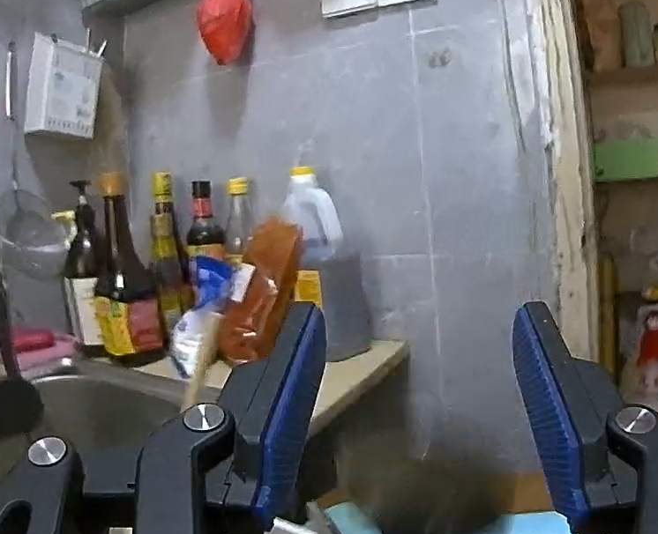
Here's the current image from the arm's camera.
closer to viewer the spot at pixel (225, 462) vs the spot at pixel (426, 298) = The spot at pixel (225, 462).
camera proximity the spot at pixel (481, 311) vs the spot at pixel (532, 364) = The spot at pixel (532, 364).
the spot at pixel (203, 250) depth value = 81.4 cm.
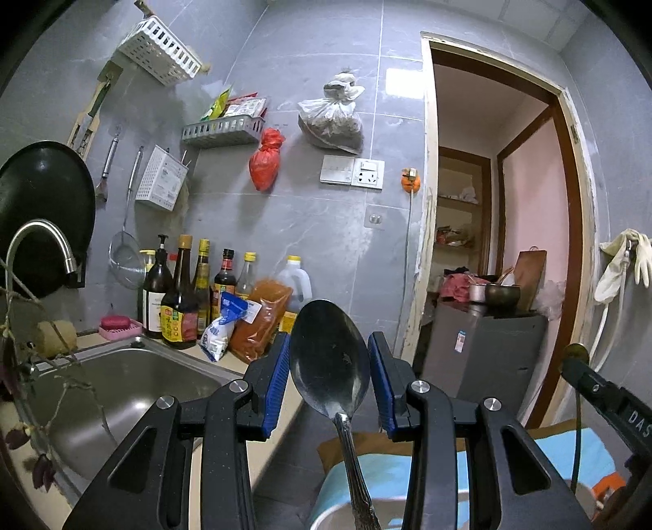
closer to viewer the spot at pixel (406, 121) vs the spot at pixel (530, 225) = The spot at pixel (406, 121).
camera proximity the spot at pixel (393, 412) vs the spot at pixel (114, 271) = The spot at pixel (393, 412).
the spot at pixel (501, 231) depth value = 156.2 cm.
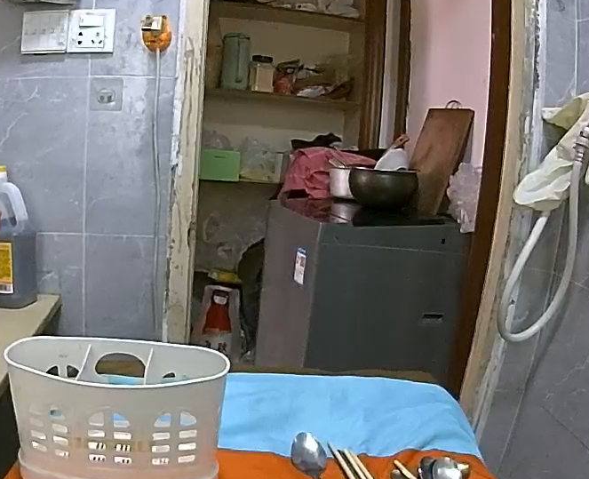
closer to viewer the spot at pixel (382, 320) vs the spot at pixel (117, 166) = The spot at pixel (117, 166).
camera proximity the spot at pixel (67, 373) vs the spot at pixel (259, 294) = The spot at pixel (67, 373).
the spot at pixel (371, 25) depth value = 224.4 cm.
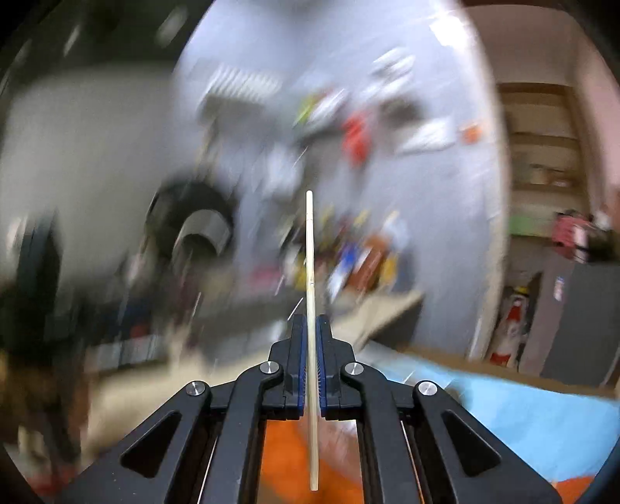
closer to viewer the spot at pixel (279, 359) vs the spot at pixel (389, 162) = The spot at pixel (279, 359).
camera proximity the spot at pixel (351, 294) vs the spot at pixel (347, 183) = The spot at pixel (351, 294).
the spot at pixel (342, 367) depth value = 7.8 cm.
